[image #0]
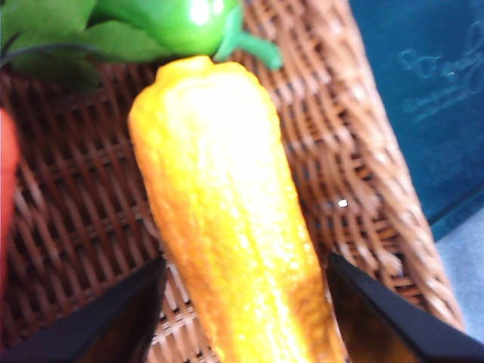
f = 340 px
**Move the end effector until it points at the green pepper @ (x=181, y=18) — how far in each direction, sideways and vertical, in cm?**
2.0 centimetres to the left and 8.0 centimetres up should do it.

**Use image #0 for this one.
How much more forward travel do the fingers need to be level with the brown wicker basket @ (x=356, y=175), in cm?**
Around 0.6 centimetres forward.

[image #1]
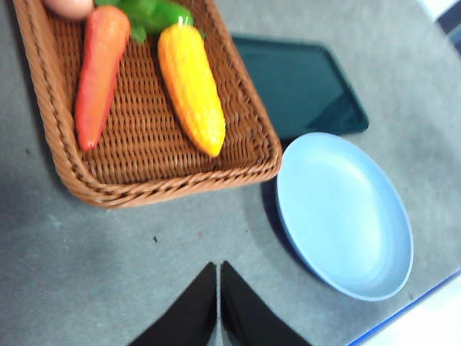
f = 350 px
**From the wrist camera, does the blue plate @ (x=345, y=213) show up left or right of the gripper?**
Confirmed: right.

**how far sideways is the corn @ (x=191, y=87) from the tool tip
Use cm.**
2.7 centimetres to the left or so.

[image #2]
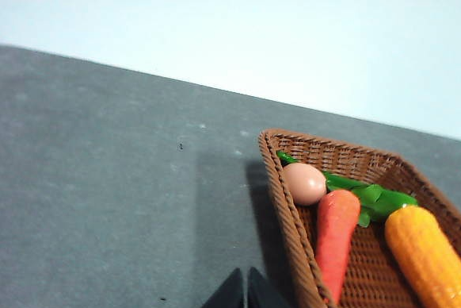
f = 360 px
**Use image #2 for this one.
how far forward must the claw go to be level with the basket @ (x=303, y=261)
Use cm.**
The basket @ (x=303, y=261) is 10.1 centimetres ahead.

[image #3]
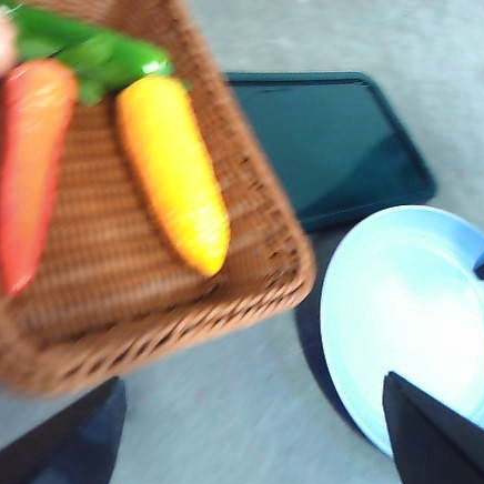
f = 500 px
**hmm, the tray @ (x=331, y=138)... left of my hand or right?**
right

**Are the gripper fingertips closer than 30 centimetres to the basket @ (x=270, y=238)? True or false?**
True.

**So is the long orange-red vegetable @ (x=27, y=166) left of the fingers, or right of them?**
Left, as far as I can tell.

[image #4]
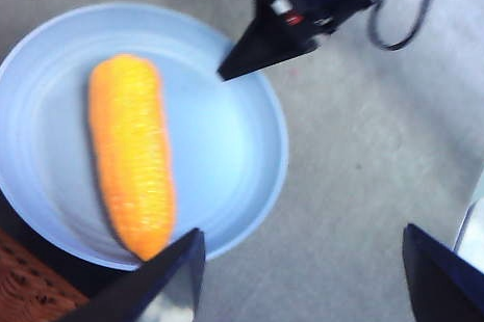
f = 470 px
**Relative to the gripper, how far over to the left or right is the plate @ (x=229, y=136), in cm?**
Estimate: 7.2 centimetres to the left.

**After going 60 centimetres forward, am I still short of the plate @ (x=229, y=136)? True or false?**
False.

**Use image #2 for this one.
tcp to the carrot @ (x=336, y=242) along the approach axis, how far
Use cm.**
About 16.5 centimetres.

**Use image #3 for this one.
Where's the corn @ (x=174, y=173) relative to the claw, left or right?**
Left, as far as I can tell.

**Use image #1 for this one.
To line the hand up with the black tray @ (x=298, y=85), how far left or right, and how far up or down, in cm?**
Move 11.2 centimetres to the right and 3.0 centimetres up.

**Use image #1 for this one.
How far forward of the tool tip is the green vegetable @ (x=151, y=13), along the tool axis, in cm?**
29.4 centimetres.

